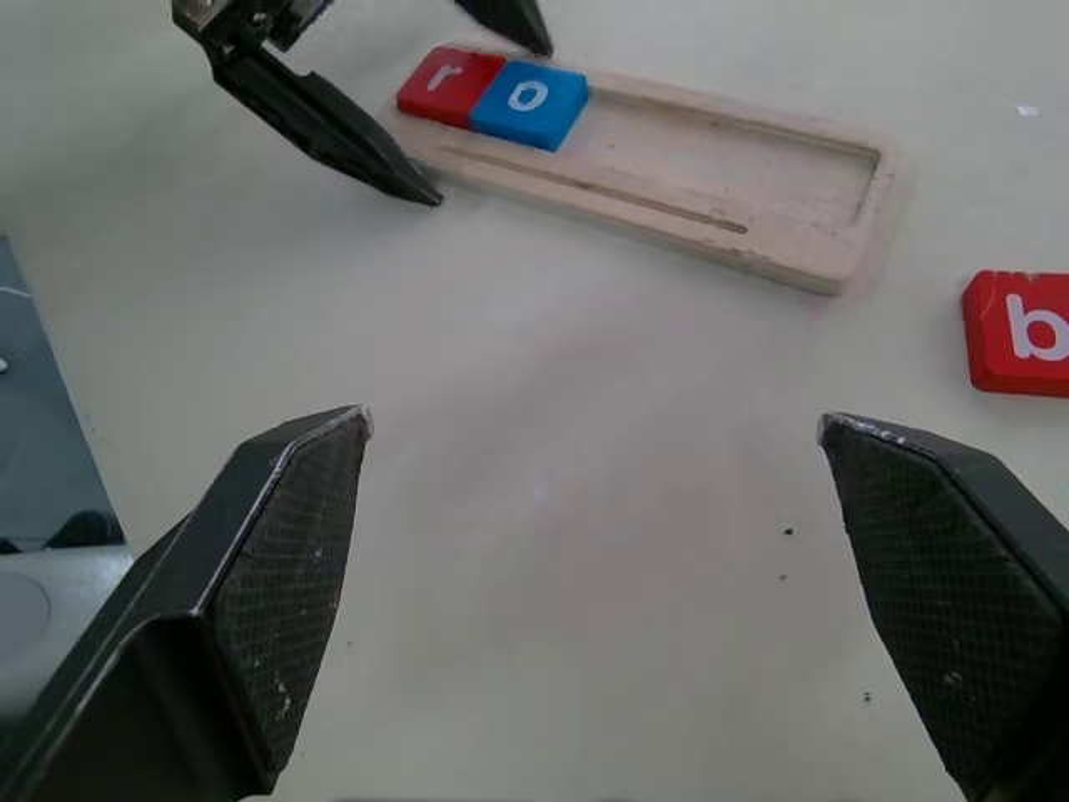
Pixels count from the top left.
the way the wooden tray at 747,187 has to move sideways to be horizontally centred in the shot: left.
In this photo, the way the wooden tray at 747,187 must go, left or right, to reach the blue block at 531,104 is left.
